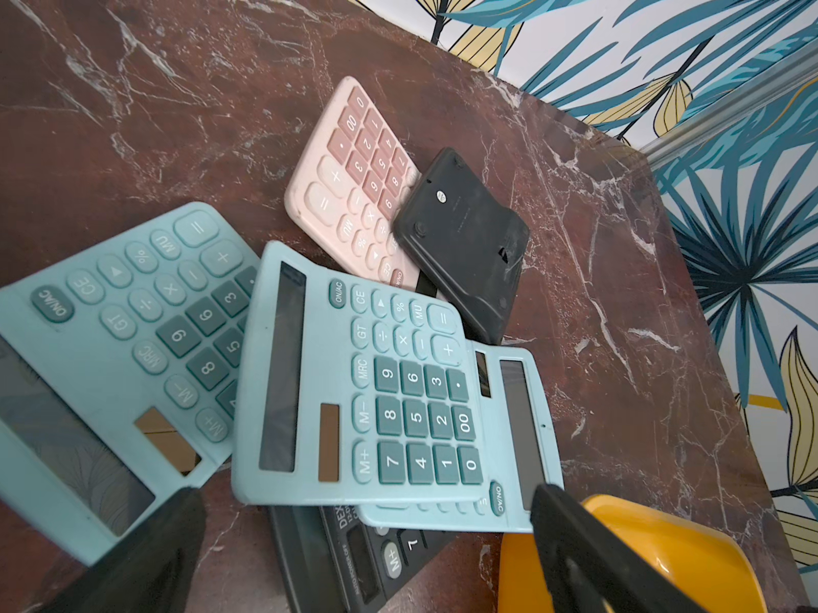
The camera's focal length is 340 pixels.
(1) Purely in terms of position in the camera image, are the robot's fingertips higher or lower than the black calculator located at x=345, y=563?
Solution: higher
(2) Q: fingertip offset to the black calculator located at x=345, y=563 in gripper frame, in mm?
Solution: left by 11 / down by 107 / forward by 42
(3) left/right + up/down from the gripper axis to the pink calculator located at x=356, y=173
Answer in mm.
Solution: left by 7 / up by 59
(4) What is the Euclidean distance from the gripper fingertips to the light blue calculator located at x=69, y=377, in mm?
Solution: 141
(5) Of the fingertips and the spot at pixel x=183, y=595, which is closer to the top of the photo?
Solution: the fingertips
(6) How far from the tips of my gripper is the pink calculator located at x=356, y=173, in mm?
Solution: 184
